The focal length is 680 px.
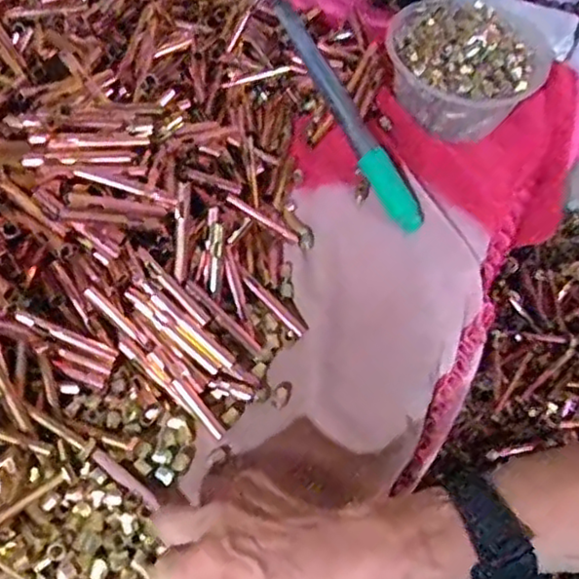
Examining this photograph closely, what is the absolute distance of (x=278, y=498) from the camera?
1.385ft

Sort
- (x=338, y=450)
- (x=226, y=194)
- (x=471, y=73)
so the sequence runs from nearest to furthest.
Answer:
(x=338, y=450) → (x=226, y=194) → (x=471, y=73)

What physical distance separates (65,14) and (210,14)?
15.3 centimetres

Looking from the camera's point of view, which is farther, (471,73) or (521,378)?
(521,378)

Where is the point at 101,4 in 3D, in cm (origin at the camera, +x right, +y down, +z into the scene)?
(-19.3, -29.3, 67.5)

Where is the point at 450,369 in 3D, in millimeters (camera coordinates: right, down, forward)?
(142, 71, 612)

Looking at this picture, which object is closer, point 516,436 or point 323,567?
point 323,567

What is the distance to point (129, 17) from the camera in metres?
0.676

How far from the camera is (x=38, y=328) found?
51.1cm

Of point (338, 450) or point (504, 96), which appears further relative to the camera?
point (504, 96)

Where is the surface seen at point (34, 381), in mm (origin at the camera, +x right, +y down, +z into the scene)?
(-199, 72, 518)

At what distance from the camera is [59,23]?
697mm

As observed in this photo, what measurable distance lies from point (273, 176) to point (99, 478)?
1.093ft

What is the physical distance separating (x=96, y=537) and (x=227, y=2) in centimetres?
57.3

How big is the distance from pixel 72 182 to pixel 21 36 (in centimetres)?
28.8

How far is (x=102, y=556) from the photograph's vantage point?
17.83 inches

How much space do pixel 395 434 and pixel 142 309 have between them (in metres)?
0.218

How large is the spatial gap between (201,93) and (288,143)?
0.347ft

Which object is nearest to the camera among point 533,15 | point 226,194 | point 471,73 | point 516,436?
point 226,194

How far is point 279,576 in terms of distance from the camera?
392 millimetres

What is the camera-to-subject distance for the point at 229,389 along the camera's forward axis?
0.531 metres

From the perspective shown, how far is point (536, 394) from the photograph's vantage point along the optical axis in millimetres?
916

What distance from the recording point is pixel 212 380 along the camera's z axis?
1.740 ft
